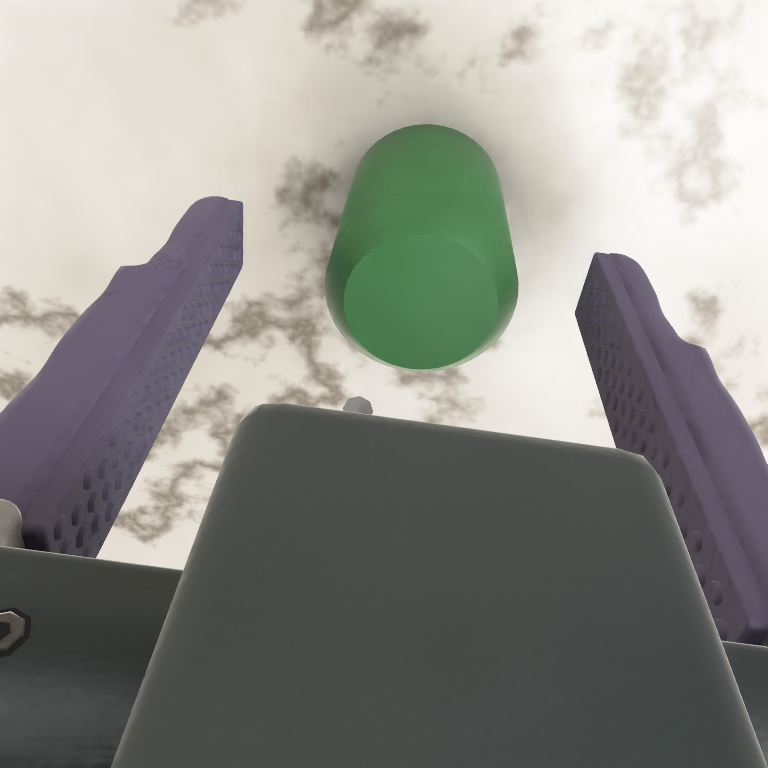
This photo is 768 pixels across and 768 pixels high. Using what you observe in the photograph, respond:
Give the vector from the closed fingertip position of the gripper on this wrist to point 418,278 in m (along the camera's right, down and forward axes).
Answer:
(0.000, 0.007, -0.014)

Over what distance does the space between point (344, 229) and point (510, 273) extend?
0.124 ft

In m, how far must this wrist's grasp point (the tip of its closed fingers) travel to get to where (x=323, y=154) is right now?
0.053

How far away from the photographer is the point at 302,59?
183mm

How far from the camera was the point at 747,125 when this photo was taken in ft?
0.609

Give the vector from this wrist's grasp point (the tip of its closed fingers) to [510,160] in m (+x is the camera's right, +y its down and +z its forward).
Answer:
(0.028, -0.032, 0.029)

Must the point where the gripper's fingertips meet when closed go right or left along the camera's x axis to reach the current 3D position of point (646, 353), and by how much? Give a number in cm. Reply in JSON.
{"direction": "right", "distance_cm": 4.0}

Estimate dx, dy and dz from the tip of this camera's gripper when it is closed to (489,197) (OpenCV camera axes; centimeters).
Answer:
(1.7, -1.4, -0.1)

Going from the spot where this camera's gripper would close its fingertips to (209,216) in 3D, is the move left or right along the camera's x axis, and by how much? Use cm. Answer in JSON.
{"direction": "left", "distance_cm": 4.4}

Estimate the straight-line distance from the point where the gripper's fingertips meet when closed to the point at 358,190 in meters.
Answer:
0.022

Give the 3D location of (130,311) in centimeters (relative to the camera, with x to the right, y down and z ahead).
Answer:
(-4.2, -1.2, 11.6)

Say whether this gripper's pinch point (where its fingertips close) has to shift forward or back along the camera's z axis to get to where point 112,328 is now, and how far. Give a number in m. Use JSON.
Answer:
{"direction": "back", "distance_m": 0.055}

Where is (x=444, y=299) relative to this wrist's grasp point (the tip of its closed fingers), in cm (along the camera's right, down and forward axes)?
(0.6, 1.1, -1.2)

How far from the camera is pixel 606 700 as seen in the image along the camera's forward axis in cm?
3.5

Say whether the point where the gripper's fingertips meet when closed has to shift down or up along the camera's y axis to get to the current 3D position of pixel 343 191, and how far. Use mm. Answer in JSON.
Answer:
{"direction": "up", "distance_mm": 26}

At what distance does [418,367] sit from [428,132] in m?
0.065

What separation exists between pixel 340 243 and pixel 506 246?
3.6 centimetres

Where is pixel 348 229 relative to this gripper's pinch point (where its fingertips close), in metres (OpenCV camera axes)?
(-0.015, -0.004, -0.013)

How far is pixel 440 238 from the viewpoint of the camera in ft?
0.478

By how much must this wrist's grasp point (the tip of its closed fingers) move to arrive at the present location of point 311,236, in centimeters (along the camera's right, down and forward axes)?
(-2.9, -1.5, 4.7)
